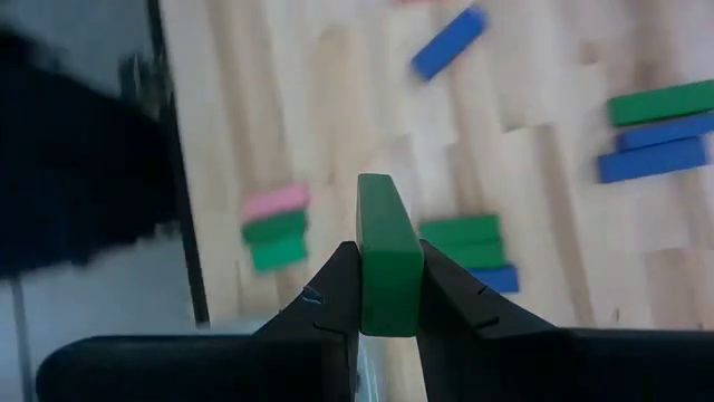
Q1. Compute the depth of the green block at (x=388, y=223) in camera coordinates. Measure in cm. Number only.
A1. 10.7

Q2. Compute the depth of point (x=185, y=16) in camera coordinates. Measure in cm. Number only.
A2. 43.5

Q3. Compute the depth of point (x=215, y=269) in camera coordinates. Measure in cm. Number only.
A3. 42.9

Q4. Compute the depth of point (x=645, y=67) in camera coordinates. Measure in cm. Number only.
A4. 31.0

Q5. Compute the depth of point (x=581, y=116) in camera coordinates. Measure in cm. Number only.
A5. 32.3

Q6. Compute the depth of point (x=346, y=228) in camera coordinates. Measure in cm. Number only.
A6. 38.5

